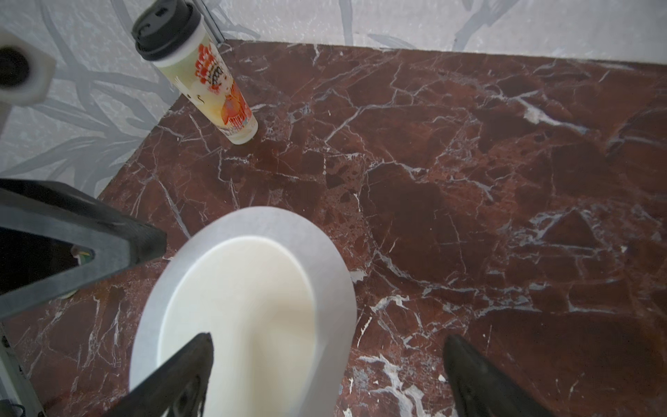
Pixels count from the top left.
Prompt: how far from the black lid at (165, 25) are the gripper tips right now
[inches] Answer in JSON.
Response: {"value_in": 14.0}

